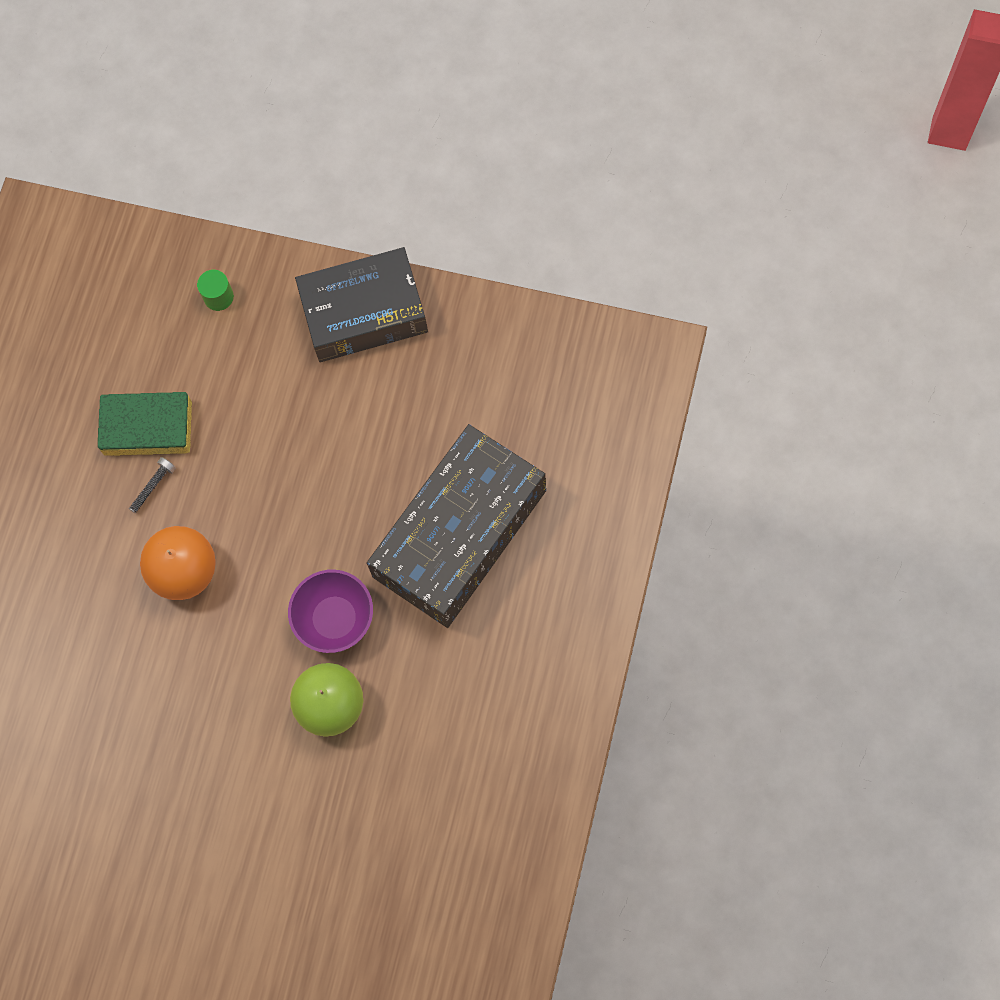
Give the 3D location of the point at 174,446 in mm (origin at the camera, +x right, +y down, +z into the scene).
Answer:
(-333, -55, 1817)

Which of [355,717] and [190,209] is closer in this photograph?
[355,717]

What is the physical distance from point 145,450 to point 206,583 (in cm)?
16.6

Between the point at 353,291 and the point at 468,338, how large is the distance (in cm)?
13.0

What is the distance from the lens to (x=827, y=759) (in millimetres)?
2613

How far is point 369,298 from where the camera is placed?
1.84 metres

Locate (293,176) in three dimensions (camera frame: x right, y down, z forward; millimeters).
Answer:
(-341, -535, 2933)

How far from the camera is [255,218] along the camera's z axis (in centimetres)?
291.3

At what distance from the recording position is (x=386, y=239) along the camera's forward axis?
2.89 metres

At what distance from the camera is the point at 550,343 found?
6.103ft

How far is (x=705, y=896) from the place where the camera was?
256.2cm

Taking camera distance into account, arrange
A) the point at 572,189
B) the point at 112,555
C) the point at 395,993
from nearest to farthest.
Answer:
the point at 395,993
the point at 112,555
the point at 572,189

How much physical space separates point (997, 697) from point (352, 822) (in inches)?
49.88

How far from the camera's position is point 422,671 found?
1.76m

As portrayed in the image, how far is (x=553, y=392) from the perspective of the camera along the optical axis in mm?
1844

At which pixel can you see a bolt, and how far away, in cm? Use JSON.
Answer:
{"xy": [152, 483], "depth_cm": 181.9}

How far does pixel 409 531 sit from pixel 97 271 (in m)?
0.47

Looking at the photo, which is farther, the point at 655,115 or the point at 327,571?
the point at 655,115
